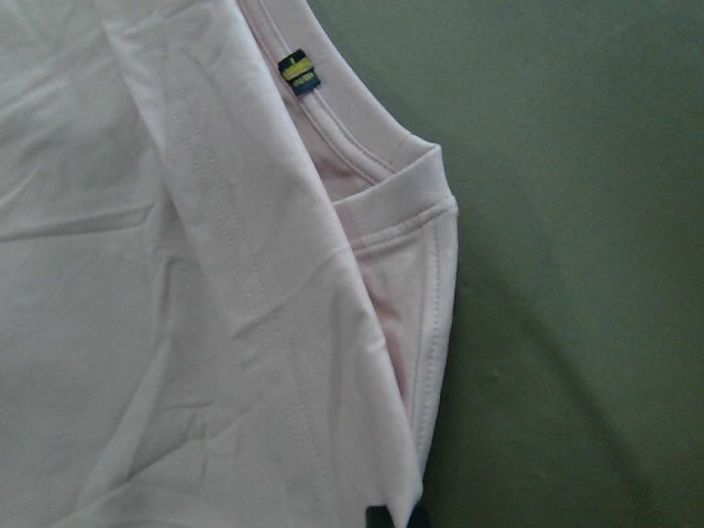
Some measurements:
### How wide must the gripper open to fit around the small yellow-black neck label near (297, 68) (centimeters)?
1.2 cm.

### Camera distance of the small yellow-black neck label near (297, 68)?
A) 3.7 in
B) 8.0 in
B) 8.0 in

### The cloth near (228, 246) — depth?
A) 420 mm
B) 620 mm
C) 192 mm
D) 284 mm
C) 192 mm

